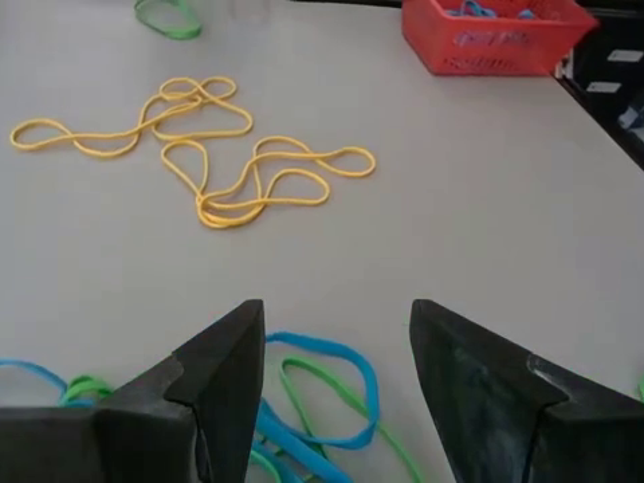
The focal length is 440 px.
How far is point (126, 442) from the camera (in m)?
0.040
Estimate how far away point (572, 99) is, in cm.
40.4
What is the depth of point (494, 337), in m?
0.082
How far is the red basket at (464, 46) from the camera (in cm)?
39.0
